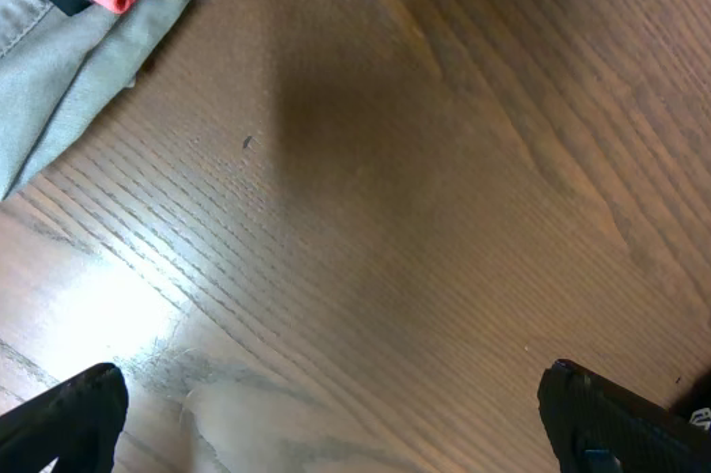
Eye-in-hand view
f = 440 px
What's the left/right, up/down, in/out move that gets the jaws onto the cloth at (12, 69)?
Left: 117 mm / up: 54 mm / forward: 97 mm
